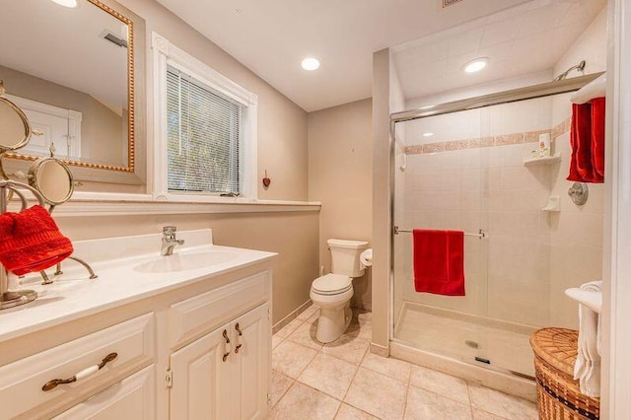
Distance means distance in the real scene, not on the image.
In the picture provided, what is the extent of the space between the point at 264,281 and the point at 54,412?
70cm

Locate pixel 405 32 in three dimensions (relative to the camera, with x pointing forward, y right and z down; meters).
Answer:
(1.53, 0.62, -1.22)

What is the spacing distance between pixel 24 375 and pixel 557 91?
2.41 meters

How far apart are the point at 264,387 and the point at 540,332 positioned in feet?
4.77

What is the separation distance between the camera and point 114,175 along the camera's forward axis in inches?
43.2

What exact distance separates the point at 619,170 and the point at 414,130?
1.59m

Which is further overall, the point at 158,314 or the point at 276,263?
the point at 276,263

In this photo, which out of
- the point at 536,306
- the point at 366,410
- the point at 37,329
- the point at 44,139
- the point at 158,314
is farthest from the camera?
the point at 536,306

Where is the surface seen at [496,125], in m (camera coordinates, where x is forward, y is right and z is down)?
(1.94, 1.57, -0.73)

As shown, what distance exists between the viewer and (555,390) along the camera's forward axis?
943mm

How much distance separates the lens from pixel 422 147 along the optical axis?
2.15 m

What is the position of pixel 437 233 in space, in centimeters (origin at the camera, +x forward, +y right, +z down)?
(167, 91, 17)

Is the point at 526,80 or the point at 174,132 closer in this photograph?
the point at 174,132

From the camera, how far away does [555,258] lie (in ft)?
5.82

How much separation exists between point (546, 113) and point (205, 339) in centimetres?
278

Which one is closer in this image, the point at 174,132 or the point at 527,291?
the point at 174,132

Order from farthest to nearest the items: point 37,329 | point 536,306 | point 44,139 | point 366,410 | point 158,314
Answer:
point 536,306 > point 366,410 > point 44,139 > point 158,314 > point 37,329

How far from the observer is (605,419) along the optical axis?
72cm

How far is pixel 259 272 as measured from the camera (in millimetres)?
1082

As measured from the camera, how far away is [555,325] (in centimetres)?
175

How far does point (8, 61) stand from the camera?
0.84m

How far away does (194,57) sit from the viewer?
1471mm

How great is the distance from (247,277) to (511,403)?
5.52 feet
